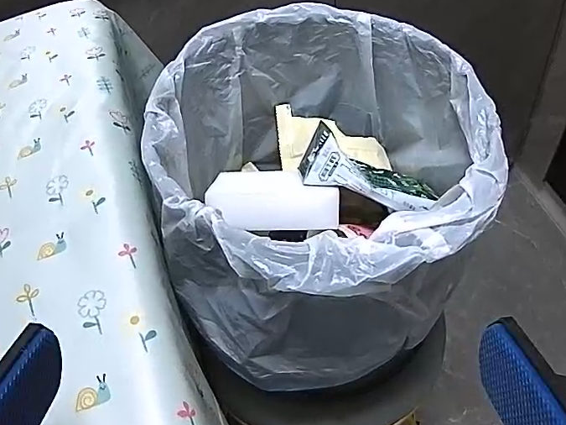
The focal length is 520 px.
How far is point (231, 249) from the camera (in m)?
0.276
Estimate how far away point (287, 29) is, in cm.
42.9
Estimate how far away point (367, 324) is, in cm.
31.8
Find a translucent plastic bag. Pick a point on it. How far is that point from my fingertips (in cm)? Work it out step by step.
Where the fingertips would meet: at (275, 328), depth ≈ 12.9 cm
Translucent plastic bag: at (321, 311), depth ≈ 29.7 cm
Forward = object depth - fingertip depth = 29.7 - 12.9 = 16.8 cm
Right of the fingertips ≈ 2.8 cm
Down from the fingertips ≈ 3.7 cm
Total distance = sqrt(forward^2 + right^2 + down^2) = sqrt(16.8^2 + 2.8^2 + 3.7^2) = 17.4 cm
